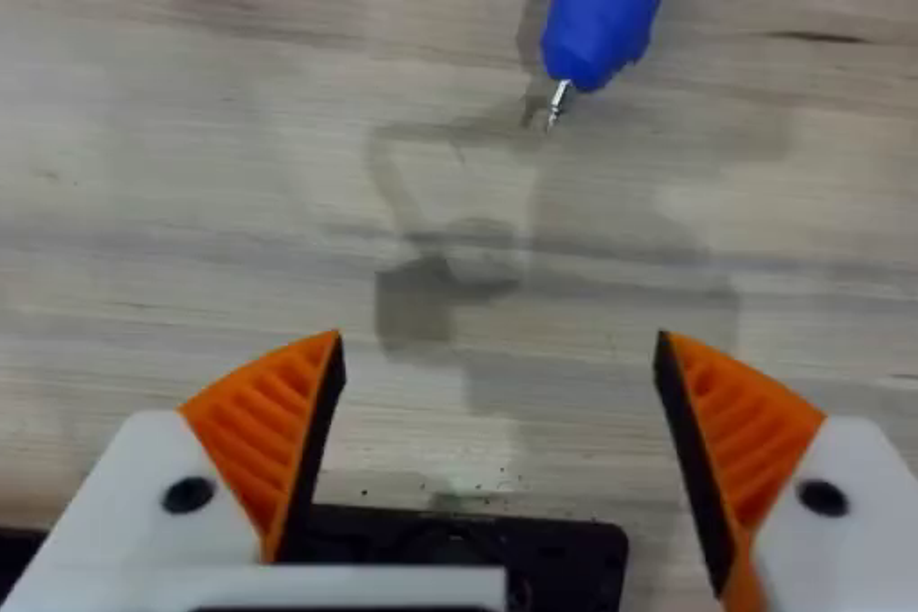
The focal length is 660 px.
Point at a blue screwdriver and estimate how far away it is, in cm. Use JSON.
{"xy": [594, 35], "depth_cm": 28.7}
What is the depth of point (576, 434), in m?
0.381
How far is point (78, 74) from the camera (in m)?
0.315
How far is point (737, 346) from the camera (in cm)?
37.3
